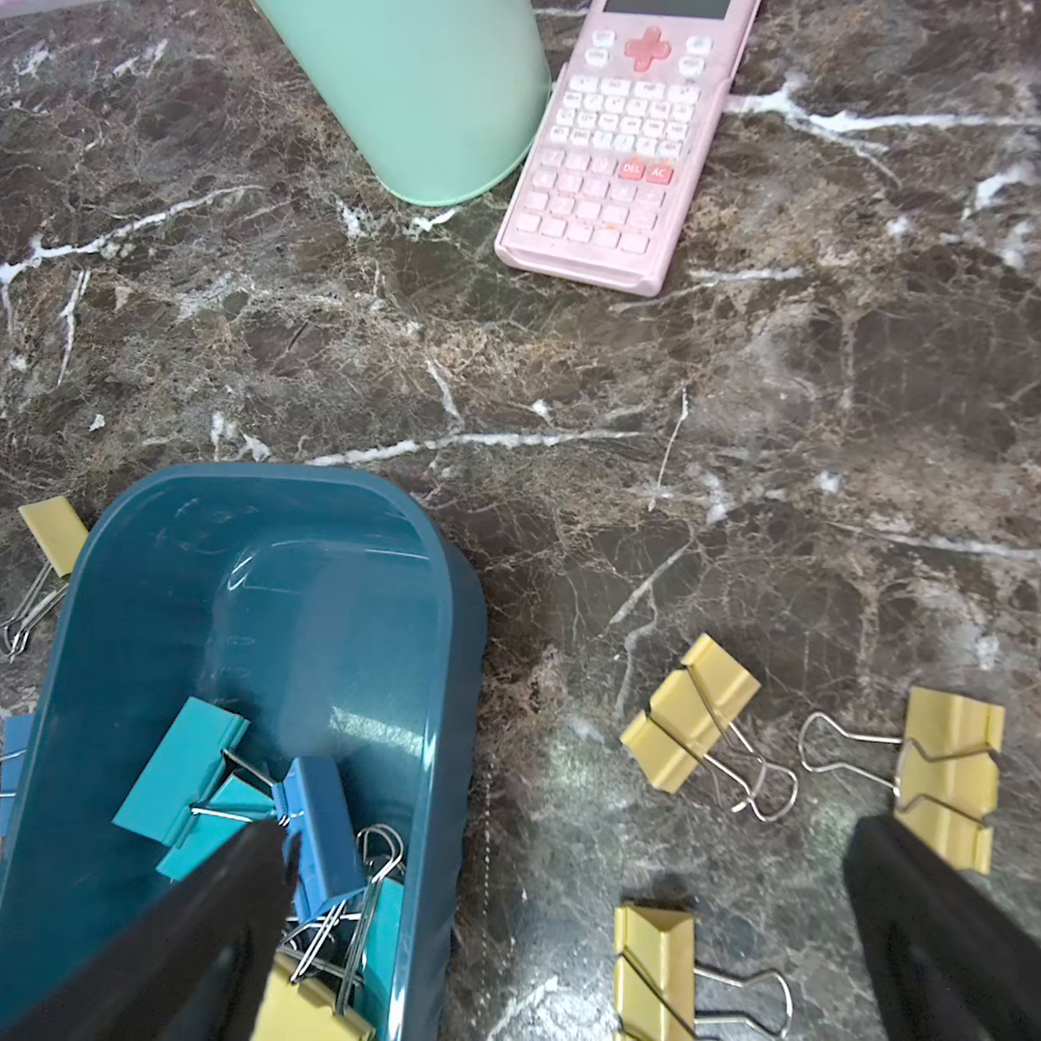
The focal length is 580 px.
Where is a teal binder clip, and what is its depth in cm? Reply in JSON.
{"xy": [177, 782], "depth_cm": 24.1}
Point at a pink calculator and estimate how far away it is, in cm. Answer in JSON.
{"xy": [599, 207], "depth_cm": 25.9}
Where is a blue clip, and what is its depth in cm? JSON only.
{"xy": [310, 800], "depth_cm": 22.5}
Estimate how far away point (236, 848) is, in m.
0.083
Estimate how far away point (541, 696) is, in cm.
24.1
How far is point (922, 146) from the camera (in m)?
0.246
